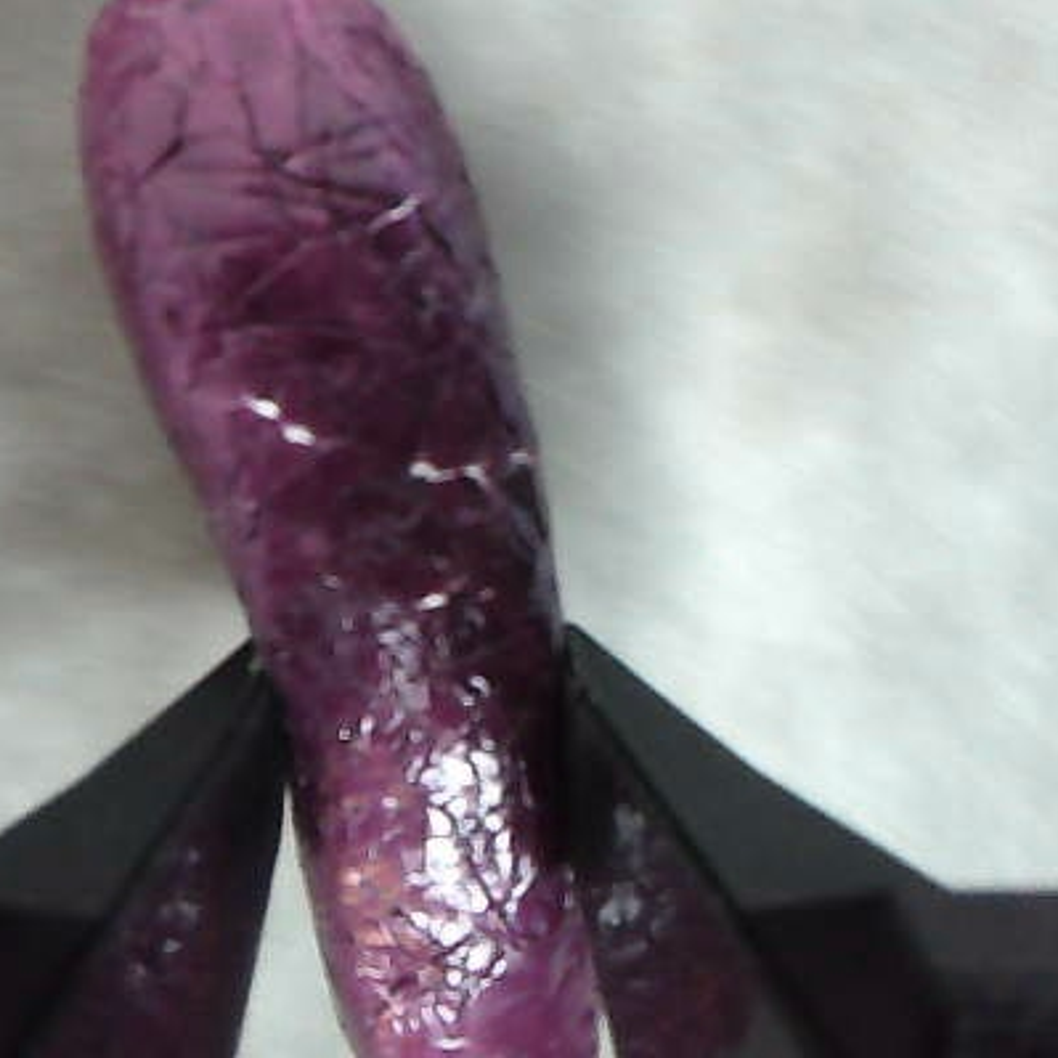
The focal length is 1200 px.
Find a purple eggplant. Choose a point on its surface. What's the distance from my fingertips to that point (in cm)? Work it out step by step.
Where the fingertips would meet: at (419, 666), depth ~ 13.3 cm
Purple eggplant: at (290, 237), depth ~ 9.9 cm
Ahead = object depth - fingertip depth = 9.9 - 13.3 = -3.4 cm
Right of the fingertips ~ -1.1 cm
Down from the fingertips ~ -4.2 cm
Total distance = sqrt(ahead**2 + right**2 + down**2) = sqrt((-3.4)**2 + (-1.1)**2 + (-4.2)**2) = 5.5 cm
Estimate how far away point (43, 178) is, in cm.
14.2
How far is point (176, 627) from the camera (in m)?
0.15
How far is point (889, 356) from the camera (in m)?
0.16
